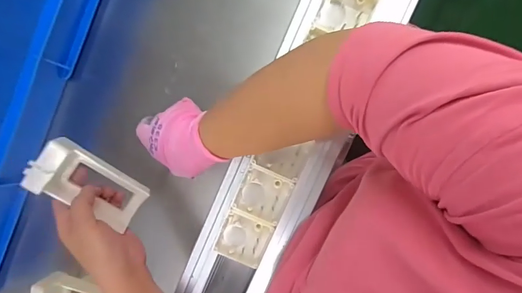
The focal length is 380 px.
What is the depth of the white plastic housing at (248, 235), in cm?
40.8
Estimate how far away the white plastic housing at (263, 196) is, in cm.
40.2
